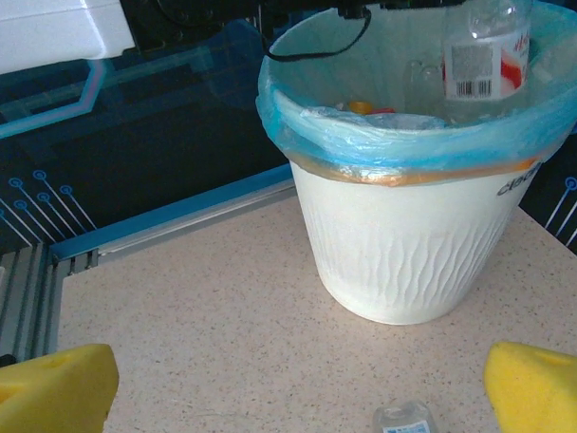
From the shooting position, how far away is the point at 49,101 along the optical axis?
519 millimetres

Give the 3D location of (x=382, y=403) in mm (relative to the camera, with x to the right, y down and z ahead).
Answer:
(104, 205, 400)

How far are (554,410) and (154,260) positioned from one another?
0.59 metres

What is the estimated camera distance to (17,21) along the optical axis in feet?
0.62

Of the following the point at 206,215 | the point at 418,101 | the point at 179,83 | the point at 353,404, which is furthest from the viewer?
the point at 206,215

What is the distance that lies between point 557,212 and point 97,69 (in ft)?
2.16

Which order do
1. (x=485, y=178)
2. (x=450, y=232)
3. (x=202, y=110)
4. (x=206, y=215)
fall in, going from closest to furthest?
(x=485, y=178), (x=450, y=232), (x=202, y=110), (x=206, y=215)

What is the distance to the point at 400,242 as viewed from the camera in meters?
0.32

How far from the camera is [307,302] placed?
1.638 feet

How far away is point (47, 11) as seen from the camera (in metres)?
0.19

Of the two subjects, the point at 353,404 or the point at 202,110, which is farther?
the point at 202,110

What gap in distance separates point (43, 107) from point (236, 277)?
0.36 m

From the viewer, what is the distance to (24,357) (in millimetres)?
505

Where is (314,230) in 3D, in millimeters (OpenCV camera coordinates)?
(28, 15, 401)

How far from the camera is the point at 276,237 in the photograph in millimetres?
587

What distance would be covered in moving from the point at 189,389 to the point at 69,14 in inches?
15.70

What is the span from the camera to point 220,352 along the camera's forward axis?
0.47m

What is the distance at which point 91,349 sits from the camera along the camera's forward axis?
84 mm

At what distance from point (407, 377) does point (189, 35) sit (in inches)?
15.67

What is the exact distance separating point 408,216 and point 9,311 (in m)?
0.60

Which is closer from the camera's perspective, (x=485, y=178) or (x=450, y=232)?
(x=485, y=178)

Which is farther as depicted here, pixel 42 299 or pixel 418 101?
pixel 42 299

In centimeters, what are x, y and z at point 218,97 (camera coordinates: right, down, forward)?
(-11.1, -18.9, 59.4)
